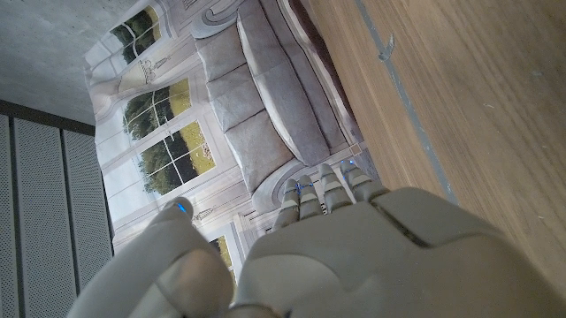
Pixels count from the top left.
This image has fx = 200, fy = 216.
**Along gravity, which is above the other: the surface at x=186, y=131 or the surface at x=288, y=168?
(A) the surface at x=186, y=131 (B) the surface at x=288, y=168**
A

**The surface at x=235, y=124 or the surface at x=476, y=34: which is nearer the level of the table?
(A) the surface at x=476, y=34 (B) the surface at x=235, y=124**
A

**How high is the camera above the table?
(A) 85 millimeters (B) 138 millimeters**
B

